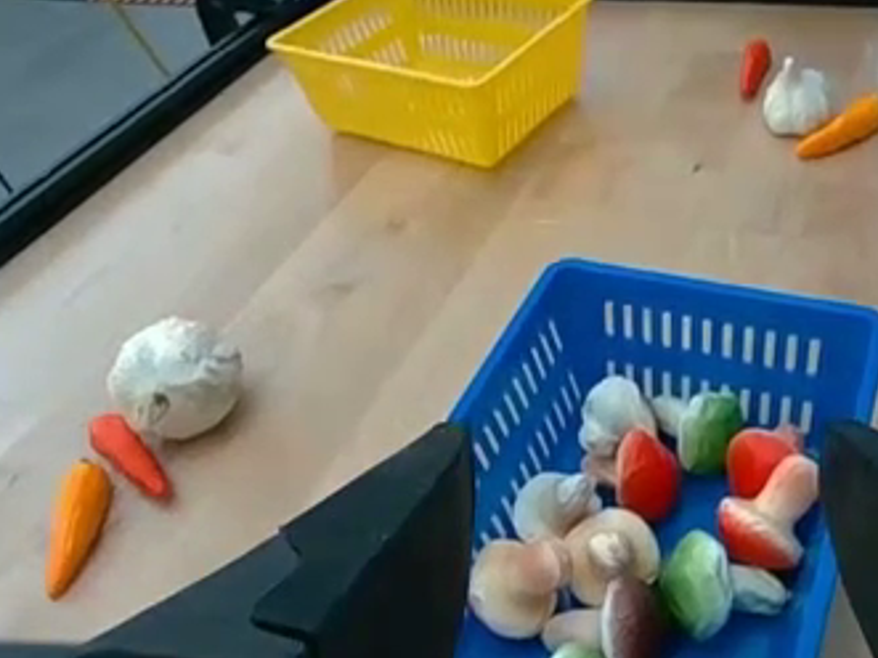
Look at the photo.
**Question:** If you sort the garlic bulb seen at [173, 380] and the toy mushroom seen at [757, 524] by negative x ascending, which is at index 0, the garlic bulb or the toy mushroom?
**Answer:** the toy mushroom

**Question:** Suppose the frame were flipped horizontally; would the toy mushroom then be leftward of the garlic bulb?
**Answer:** yes

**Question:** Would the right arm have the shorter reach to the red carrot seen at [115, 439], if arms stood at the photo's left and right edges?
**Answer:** no

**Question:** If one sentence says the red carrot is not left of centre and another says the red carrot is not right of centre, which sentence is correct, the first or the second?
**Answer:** the second

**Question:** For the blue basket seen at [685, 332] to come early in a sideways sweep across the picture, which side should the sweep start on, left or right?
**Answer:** right

